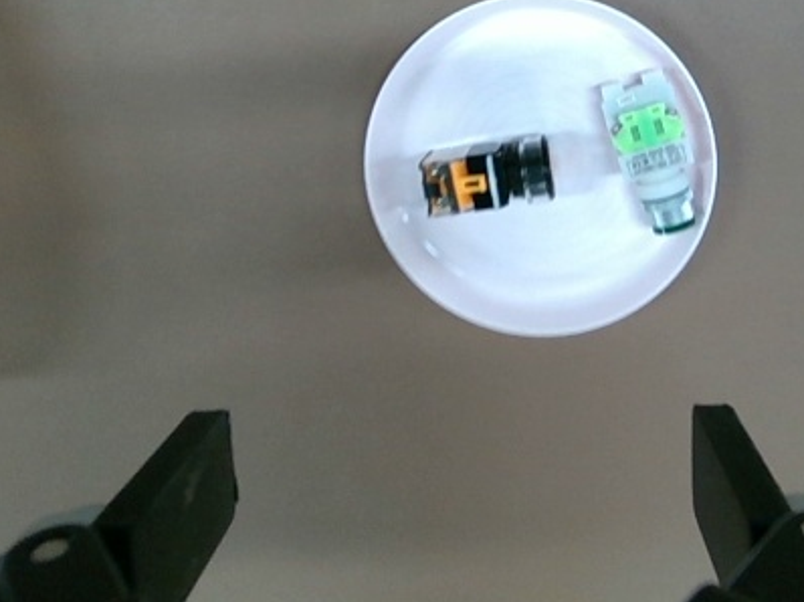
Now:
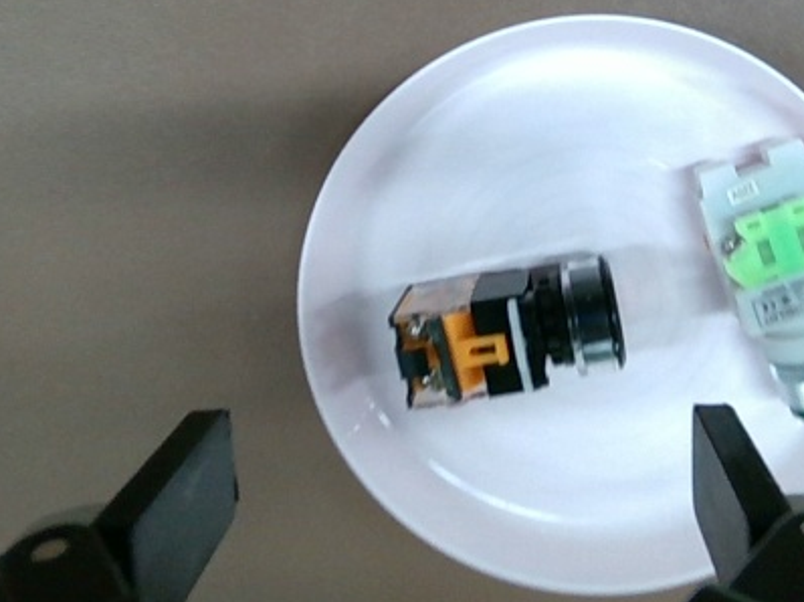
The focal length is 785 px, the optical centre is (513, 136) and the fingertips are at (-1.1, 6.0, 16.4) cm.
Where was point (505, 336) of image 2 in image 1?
[485, 176]
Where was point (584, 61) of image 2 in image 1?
[538, 19]
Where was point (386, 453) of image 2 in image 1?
[415, 247]
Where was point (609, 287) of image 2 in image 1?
[545, 152]
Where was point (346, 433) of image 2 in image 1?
[391, 233]
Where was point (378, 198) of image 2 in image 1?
[414, 98]
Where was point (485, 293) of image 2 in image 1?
[475, 152]
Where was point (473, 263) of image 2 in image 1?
[469, 139]
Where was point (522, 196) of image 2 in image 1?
[499, 99]
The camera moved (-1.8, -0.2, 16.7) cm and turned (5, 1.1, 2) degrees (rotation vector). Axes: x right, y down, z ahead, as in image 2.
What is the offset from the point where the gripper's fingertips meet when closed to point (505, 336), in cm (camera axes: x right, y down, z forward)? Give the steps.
In image 1: (485, 176)
Lens distortion: small
Corrected for the turn = (485, 176) rotated by (-5, -1.1, -2) degrees = (472, 246)
Parallax in y = 246 - 336 = -90 px
Pixels from centre = 246 - 136 = 110 px
Depth = (focal length · move down - pixels from centre · move ahead) / parallax = (785 · (-0.2) - 110 · 16.7) / (-90) = (-157 - 1837) / (-90) = -1994 / (-90) = 22.2 cm
Right of the camera = (x - centre x) · depth / focal length = (505 - 513) · 22.2 / 785 = -0.2 cm
Down from the camera = (y - centre y) · depth / focal length = (336 - 136) · 22.2 / 785 = 5.7 cm
Offset = (right, down, depth) - fingertips = (-0.2, 5.7, 22.2) - (-1.1, 6.0, 16.4) = (0.9, -0.3, 5.8) cm
Between the fingers? no
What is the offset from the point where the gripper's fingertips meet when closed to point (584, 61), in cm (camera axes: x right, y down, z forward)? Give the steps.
In image 1: (538, 19)
Lens distortion: small
Corrected for the turn = (538, 19) rotated by (-5, -1.1, -2) degrees = (520, 88)
Parallax in x = 520 - 584 = -64 px
Pixels from centre = 520 - 513 = 7 px
Depth = (focal length · move right - pixels from centre · move ahead) / parallax = (785 · (-1.8) - 7 · 16.7) / (-64) = (-1413 - 116.9) / (-64) = -1529.9 / (-64) = 23.9 cm
Right of the camera = (x - centre x) · depth / focal length = (584 - 513) · 23.9 / 785 = 2.2 cm
Down from the camera = (y - centre y) · depth / focal length = (61 - 136) · 23.9 / 785 = -2.3 cm
Offset = (right, down, depth) - fingertips = (2.2, -2.3, 23.9) - (-1.1, 6.0, 16.4) = (3.3, -8.3, 7.5) cm
Between the fingers? no
